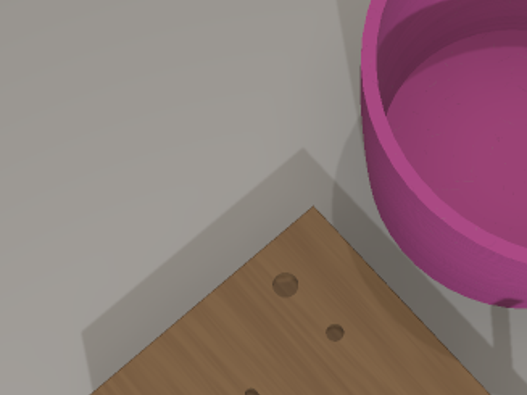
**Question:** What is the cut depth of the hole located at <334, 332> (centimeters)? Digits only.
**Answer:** 0.4

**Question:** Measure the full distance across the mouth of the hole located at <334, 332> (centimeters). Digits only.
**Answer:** 0.7

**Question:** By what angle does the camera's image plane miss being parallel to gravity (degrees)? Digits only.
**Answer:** 71

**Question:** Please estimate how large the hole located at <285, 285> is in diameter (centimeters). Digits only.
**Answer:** 0.9

